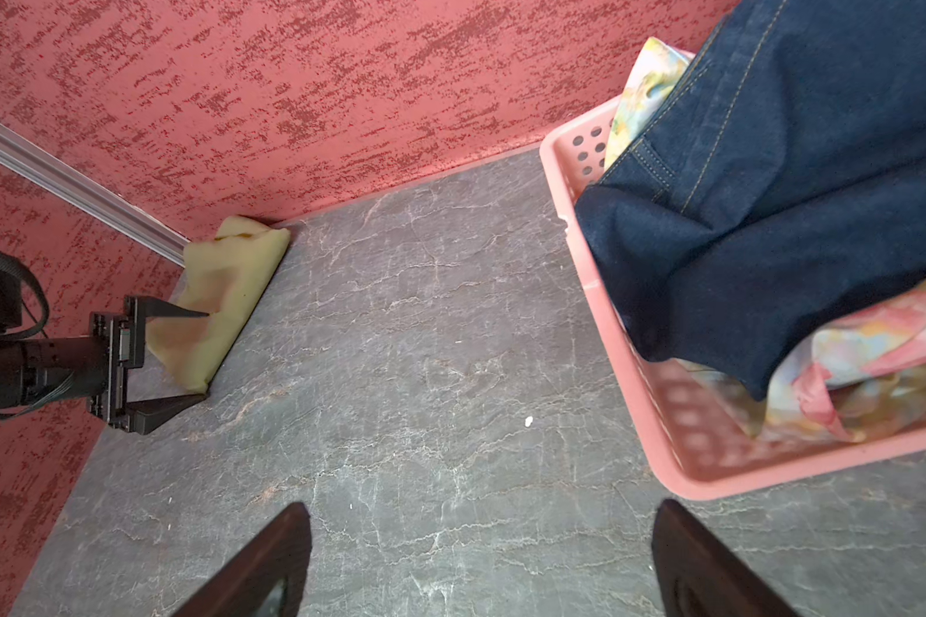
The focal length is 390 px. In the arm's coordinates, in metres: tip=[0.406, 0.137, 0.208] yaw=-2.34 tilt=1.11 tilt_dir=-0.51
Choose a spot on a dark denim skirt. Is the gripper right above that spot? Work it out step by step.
Dark denim skirt: pixel (831, 173)
Spot straight below the gripper: (619, 562)
Error right in the image ≈ 0.163 m
Error up in the image ≈ 0.178 m
Image right, in the arm's axes = (cos(yaw), sin(yaw)) = (cos(-2.34), sin(-2.34)) = (-0.696, -0.718)
Image up, in the arm's axes = (-sin(yaw), cos(yaw)) = (0.718, -0.696)
Move = error right × image right + error up × image up = 0.163 × (-0.696, -0.718) + 0.178 × (0.718, -0.696) = (0.014, -0.241) m
Target = tip + move = (0.406, 0.137) + (0.014, -0.241) = (0.420, -0.104) m
Length of the move = √(0.014² + (-0.241)²) = 0.241 m
Lined up (within 0.02 m)? 0.241 ≥ 0.02, so no
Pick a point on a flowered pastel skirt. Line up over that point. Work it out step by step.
Flowered pastel skirt: pixel (891, 337)
Spot straight below the gripper: (619, 562)
Error right in the image ≈ 0.143 m
Error up in the image ≈ 0.075 m
Image right, in the arm's axes = (cos(yaw), sin(yaw)) = (cos(-2.34), sin(-2.34)) = (-0.696, -0.718)
Image up, in the arm's axes = (-sin(yaw), cos(yaw)) = (0.718, -0.696)
Move = error right × image right + error up × image up = 0.143 × (-0.696, -0.718) + 0.075 × (0.718, -0.696) = (-0.046, -0.155) m
Target = tip + move = (0.406, 0.137) + (-0.046, -0.155) = (0.360, -0.018) m
Length of the move = √((-0.046)² + (-0.155)²) = 0.162 m
Lined up to begin with (within 0.02 m)? 0.162 ≥ 0.02, so no
